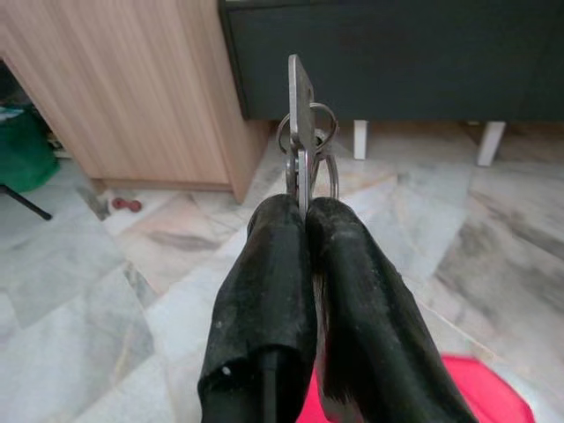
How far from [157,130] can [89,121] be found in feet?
0.718

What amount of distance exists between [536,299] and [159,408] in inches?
35.19

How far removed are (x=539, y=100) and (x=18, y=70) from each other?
140.1cm

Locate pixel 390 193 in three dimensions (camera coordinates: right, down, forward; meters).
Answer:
(0.354, -0.051, 1.114)

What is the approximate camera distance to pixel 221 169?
1075 mm

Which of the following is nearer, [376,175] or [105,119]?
[105,119]

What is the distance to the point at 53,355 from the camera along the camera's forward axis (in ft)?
2.863

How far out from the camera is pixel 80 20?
828 millimetres

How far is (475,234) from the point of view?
959mm

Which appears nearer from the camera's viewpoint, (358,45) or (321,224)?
(321,224)

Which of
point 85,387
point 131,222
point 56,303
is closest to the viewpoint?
point 85,387

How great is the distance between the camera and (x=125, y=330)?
89.1 cm

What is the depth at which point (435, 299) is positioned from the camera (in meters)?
0.850

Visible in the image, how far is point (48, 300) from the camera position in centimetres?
98.7

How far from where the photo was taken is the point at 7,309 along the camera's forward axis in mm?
987

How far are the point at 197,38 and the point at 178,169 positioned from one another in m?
0.417

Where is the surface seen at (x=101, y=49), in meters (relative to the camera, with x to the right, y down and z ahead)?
(-0.441, -0.398, 0.871)

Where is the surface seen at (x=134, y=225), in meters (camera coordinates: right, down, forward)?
(-0.477, 0.052, 1.158)

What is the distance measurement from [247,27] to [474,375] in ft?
2.971

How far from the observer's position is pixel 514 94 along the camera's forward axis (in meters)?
0.901

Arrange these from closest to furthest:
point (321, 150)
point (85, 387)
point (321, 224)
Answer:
point (321, 224) → point (321, 150) → point (85, 387)

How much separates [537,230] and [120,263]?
118.0 cm

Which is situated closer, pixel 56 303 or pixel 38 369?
pixel 38 369
